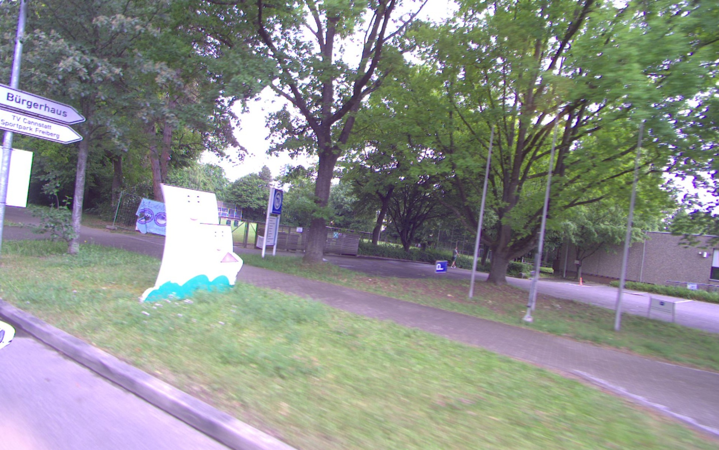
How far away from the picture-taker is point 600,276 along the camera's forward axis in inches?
1235

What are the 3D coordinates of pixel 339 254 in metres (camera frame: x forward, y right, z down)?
(27.78, -1.67, 1.37)

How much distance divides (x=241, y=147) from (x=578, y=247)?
95.8ft

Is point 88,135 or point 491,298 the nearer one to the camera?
point 88,135

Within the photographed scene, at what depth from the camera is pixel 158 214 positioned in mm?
20748

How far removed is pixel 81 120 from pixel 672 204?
21.2 metres

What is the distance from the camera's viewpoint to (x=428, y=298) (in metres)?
11.5

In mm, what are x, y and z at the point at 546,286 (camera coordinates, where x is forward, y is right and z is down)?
(22746, 11410, 3028)

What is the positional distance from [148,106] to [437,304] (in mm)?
8704

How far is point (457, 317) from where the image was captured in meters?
9.15

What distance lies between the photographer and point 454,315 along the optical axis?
9332mm

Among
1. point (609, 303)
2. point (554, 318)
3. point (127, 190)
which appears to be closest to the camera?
point (554, 318)

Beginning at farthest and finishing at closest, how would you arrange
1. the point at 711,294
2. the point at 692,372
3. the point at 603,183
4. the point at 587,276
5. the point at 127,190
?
the point at 587,276, the point at 711,294, the point at 127,190, the point at 603,183, the point at 692,372

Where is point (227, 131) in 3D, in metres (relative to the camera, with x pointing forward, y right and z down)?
(22.09, -7.98, -5.95)

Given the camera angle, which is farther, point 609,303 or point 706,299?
point 706,299

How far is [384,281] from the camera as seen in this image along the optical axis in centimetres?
1351

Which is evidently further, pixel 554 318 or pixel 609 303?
pixel 609 303

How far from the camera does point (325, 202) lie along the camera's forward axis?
49.0ft

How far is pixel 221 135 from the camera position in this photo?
891 inches

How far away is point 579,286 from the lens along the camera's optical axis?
25210 millimetres

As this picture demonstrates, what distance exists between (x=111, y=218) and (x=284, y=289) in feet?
59.1

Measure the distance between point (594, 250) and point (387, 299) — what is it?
1142 inches

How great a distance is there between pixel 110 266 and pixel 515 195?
1403cm
